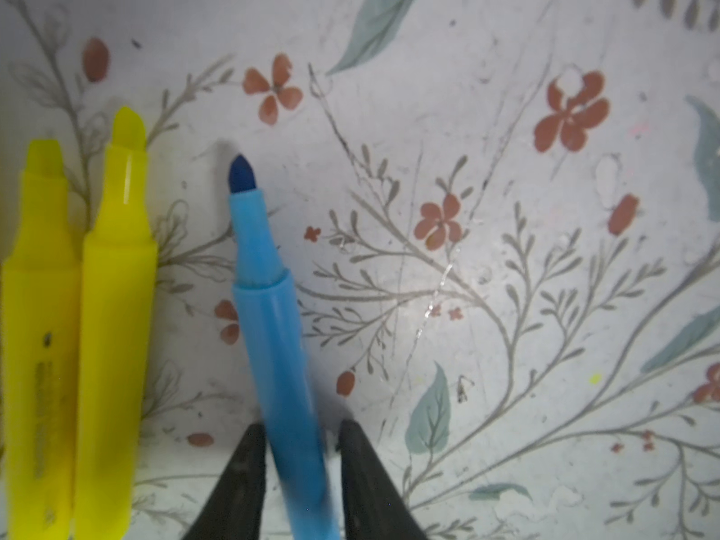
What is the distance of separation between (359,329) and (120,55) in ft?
0.268

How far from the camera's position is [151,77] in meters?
0.059

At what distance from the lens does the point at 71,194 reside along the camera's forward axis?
6.1cm

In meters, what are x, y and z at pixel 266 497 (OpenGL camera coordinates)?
(-0.031, -0.070, -0.096)

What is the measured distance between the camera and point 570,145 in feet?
0.259

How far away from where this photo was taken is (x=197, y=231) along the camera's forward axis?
70mm

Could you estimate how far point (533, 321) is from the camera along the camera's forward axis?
0.305 feet

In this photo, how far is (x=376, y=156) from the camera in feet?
0.237

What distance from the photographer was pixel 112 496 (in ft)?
0.252

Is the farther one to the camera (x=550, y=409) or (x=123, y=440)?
(x=550, y=409)

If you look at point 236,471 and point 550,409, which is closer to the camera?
point 236,471

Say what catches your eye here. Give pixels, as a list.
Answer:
- blue pen (270, 300)

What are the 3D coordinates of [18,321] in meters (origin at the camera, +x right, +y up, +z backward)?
(-0.080, -0.011, -0.059)

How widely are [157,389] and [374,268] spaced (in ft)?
0.229

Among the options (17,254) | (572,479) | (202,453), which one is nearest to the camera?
(17,254)

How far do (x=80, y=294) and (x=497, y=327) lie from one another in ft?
0.366

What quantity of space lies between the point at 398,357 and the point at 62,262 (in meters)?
0.090

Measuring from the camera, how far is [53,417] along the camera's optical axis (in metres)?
0.069
